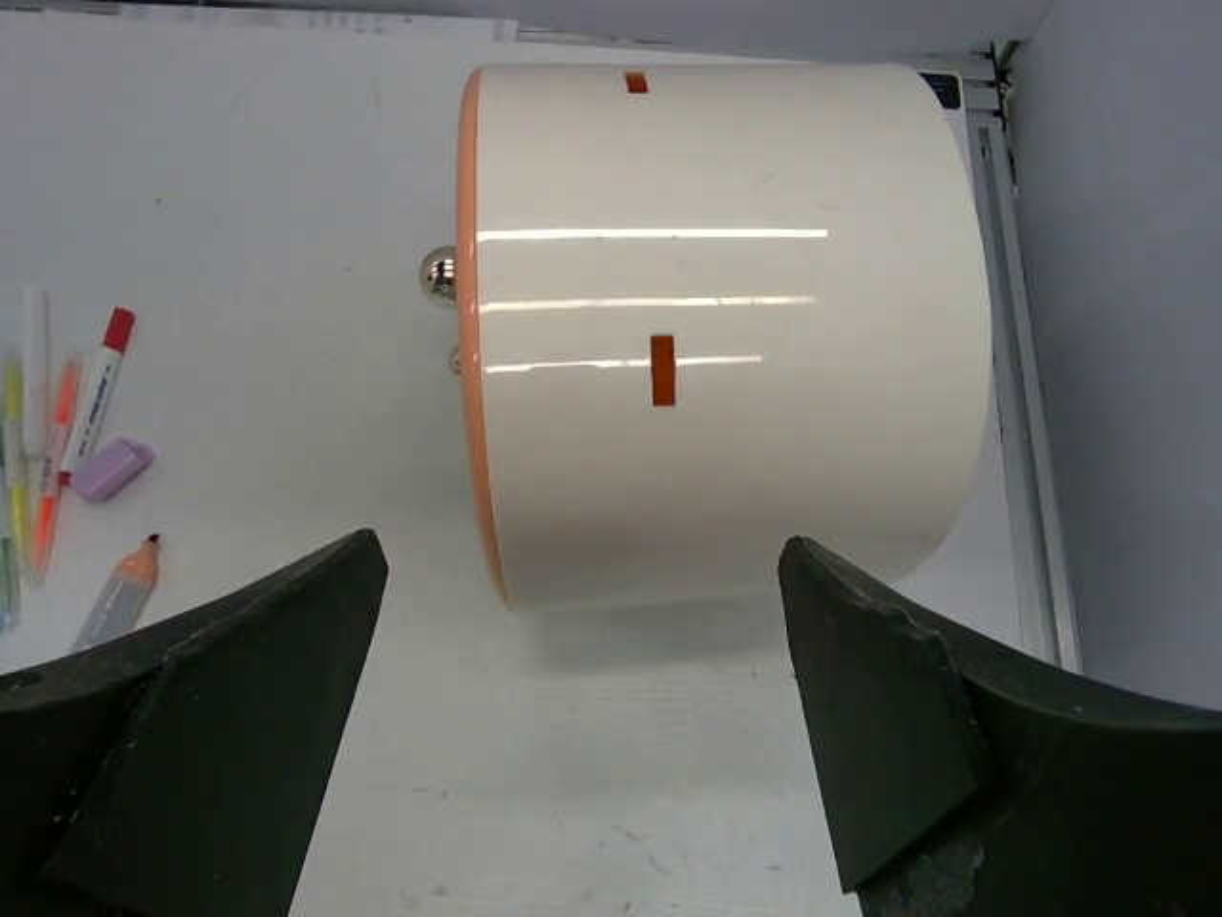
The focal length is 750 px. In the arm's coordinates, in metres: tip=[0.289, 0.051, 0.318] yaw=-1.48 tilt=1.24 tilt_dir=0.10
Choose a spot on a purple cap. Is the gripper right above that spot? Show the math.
Purple cap: pixel (104, 476)
Going straight down, the gripper lands at: (603, 679)
Gap right in the image ~ -0.307 m
Gap up in the image ~ 0.112 m
Image right, in the arm's axes = (cos(yaw), sin(yaw)) = (cos(-1.48), sin(-1.48)) = (0.091, -0.996)
Image up, in the arm's axes = (-sin(yaw), cos(yaw)) = (0.996, 0.091)
Move = gap right * image right + gap up * image up = -0.307 * (0.091, -0.996) + 0.112 * (0.996, 0.091) = (0.084, 0.316) m
Target = tip + move = (0.289, 0.051) + (0.084, 0.316) = (0.373, 0.367) m
Distance to move = sqrt(0.084**2 + 0.316**2) = 0.327 m
Lined up (within 0.02 m)? 0.327 >= 0.02, so no
